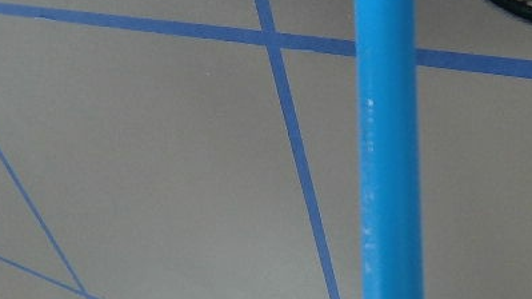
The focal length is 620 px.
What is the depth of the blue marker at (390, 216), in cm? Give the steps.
Real size ≈ 1.4 cm
Edges: (361, 217), (419, 216)
Size in the image = √((419 − 361)² + (217 − 216)²) = 58 px
Distance from the camera = focal length × real size / size in the image = 620 × 1.4 / 58 = 15.0 cm
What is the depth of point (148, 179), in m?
0.528
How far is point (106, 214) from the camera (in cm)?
60.9
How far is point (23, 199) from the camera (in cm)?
69.4
